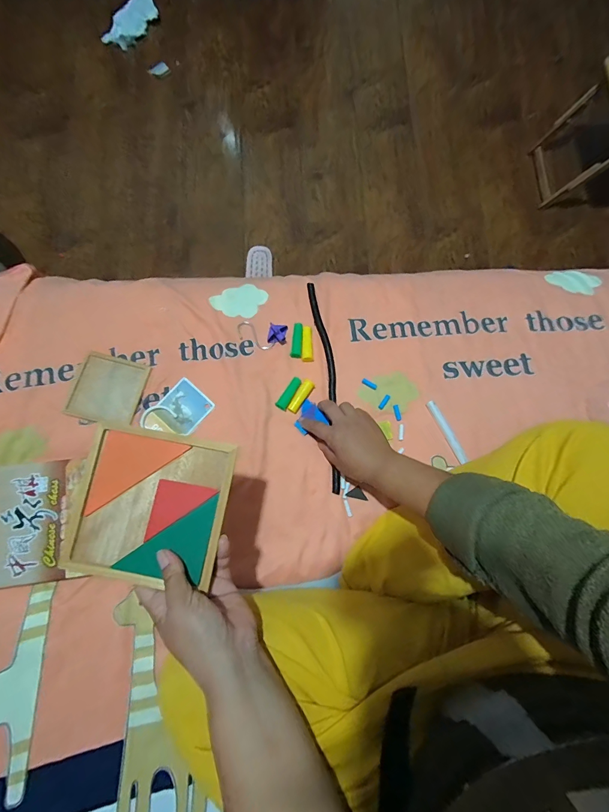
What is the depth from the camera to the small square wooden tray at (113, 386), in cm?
55.5
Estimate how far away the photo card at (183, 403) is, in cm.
55.9
